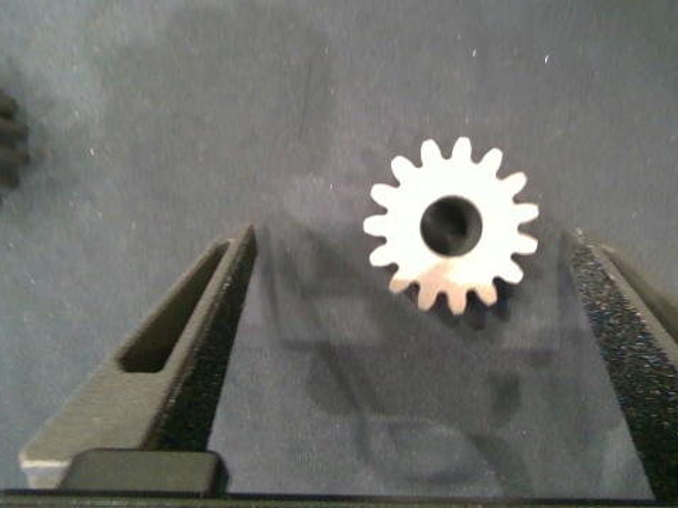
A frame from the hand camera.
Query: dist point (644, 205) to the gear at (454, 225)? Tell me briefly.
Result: Best guess: 5.7 cm.
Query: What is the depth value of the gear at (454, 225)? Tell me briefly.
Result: Approximately 12.8 cm.
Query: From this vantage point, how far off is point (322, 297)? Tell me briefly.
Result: Maybe 13.6 cm.
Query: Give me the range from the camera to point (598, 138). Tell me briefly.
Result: Maybe 12.7 cm.
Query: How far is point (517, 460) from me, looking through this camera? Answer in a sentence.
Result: I'd say 13.5 cm.
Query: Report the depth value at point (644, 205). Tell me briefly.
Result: About 12.7 cm.
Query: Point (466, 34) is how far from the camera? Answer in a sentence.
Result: It's about 12.8 cm away.
